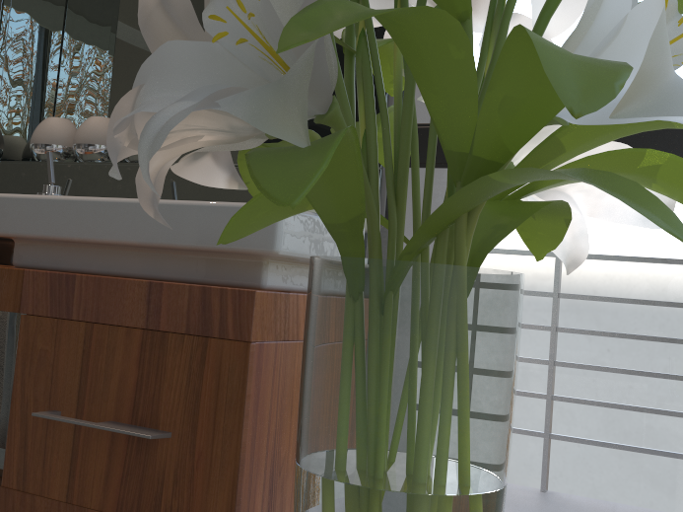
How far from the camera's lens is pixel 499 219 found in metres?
0.60

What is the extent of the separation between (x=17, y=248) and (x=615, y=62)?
1.62m

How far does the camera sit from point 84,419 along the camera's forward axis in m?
1.54

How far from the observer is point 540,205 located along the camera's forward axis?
61 cm

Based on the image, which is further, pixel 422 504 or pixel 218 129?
pixel 218 129

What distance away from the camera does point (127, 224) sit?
1611 millimetres

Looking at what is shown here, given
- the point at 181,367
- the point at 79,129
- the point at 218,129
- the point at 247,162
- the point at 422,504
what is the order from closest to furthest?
the point at 247,162 → the point at 422,504 → the point at 218,129 → the point at 181,367 → the point at 79,129

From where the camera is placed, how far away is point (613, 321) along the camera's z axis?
3896 millimetres

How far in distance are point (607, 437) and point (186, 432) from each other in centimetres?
271

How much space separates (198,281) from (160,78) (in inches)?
42.0

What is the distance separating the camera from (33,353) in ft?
5.28

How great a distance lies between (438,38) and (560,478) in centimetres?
363

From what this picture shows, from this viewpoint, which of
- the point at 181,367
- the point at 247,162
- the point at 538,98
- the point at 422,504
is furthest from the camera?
the point at 181,367

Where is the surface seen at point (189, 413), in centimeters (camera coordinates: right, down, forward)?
(-25, 26, 145)

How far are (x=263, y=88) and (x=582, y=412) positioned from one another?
3655mm

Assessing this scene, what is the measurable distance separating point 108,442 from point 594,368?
5848 mm

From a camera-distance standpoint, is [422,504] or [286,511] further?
[286,511]

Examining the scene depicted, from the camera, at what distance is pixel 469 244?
1.77ft

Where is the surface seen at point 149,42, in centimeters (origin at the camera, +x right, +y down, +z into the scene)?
(-13, -14, 57)

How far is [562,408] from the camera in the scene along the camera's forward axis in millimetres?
3764

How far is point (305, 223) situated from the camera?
1549 millimetres

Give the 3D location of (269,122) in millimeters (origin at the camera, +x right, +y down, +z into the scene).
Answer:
(-36, -67, 433)

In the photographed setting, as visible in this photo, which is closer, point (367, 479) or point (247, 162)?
point (247, 162)
